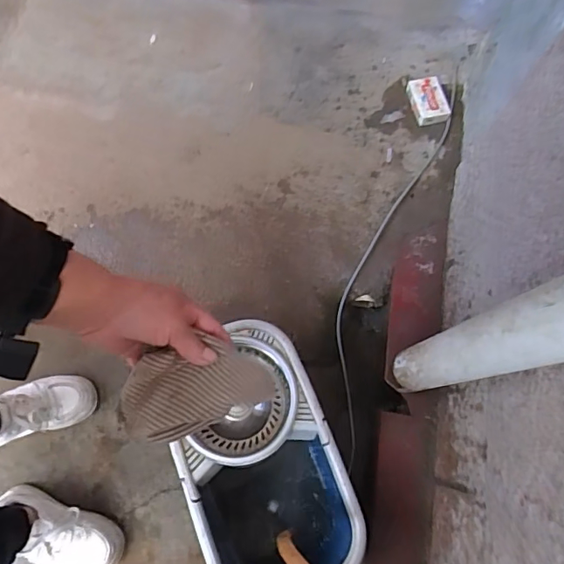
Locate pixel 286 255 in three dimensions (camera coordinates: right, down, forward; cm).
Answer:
(1.0, -5.8, 106.1)

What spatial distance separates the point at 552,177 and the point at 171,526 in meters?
0.905

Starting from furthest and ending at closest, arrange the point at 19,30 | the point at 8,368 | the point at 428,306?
the point at 19,30 > the point at 428,306 > the point at 8,368

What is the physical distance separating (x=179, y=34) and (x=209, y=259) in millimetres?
529

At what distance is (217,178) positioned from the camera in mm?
1063

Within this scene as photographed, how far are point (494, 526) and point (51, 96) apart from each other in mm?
1184

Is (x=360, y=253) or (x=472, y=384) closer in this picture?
(x=472, y=384)

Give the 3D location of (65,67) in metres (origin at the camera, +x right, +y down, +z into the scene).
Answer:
(-0.497, -0.491, 1.121)

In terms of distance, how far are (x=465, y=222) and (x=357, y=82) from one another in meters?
0.424

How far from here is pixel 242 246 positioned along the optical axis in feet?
3.478

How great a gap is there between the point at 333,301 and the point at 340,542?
1.534 feet

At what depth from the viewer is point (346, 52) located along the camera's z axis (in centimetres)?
113.9

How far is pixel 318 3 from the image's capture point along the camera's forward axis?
1124 mm

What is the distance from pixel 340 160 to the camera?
106.6 cm

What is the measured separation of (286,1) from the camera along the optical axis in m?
1.133

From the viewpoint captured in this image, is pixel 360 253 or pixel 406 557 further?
pixel 360 253

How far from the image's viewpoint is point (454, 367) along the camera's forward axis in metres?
0.644

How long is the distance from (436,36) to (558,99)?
0.617m

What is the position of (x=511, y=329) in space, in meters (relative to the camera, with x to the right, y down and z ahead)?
(0.228, 0.047, 0.487)

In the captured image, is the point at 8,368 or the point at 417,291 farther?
the point at 417,291

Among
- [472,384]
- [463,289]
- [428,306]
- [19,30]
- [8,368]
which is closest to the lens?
[8,368]

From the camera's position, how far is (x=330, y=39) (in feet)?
3.737

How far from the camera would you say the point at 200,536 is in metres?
0.752
